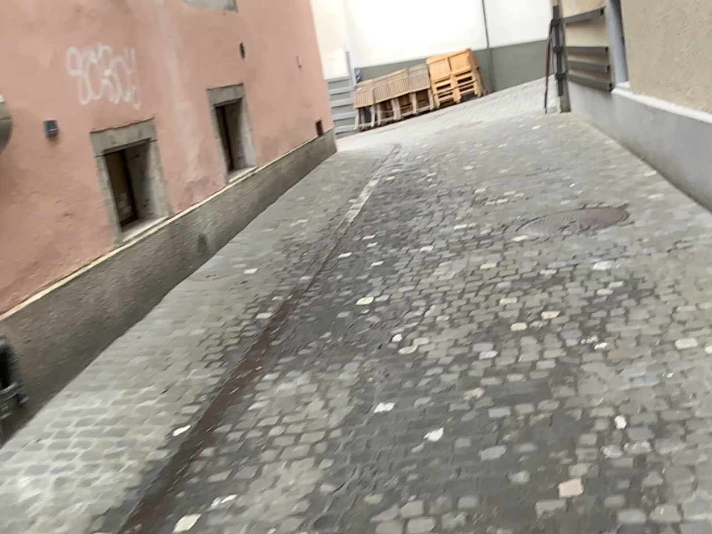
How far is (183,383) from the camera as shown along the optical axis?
4.31 metres

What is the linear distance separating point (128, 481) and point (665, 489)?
192 cm

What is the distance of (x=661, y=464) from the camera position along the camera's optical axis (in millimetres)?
2780

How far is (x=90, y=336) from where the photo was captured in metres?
4.69

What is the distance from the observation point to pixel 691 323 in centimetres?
380

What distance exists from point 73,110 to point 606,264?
3.00m

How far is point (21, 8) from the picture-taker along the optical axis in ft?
14.8

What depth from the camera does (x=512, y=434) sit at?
3.20 meters

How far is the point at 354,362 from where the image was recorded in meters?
4.21

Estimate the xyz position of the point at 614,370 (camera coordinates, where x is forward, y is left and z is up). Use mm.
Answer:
(3522, -1010, -406)

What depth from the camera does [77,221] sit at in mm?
4830

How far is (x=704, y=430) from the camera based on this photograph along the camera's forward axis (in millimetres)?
2917

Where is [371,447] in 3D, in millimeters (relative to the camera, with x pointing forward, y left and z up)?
(3344, -59, -653)

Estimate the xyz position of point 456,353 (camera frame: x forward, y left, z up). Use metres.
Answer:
(4.05, -0.45, -0.39)
